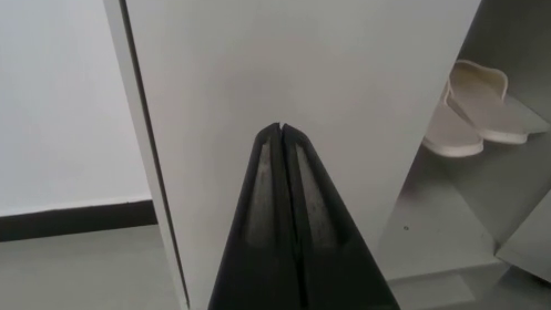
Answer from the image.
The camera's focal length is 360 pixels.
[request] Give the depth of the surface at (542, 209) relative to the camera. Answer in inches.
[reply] 19.7 in
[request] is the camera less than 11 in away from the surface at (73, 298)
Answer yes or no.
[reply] no
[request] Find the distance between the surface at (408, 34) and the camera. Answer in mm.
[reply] 262 mm
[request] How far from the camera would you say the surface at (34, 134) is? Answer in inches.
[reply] 21.8 in
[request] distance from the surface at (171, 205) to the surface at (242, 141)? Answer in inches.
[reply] 3.6 in
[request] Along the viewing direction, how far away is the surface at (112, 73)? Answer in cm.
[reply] 51.4 cm
